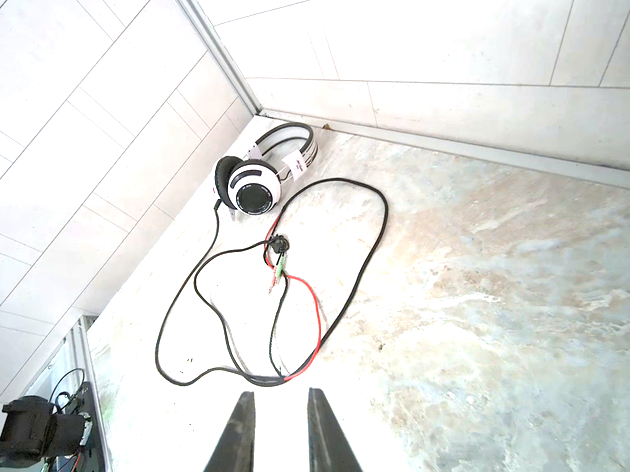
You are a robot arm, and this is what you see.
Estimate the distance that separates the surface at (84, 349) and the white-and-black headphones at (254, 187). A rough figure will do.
58 cm.
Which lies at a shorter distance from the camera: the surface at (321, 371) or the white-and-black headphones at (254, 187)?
The surface at (321, 371).
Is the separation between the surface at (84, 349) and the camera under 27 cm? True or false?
False.
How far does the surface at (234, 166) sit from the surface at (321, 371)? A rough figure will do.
38 cm.
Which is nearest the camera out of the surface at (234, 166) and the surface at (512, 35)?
The surface at (512, 35).
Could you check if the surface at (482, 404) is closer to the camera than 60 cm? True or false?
True.
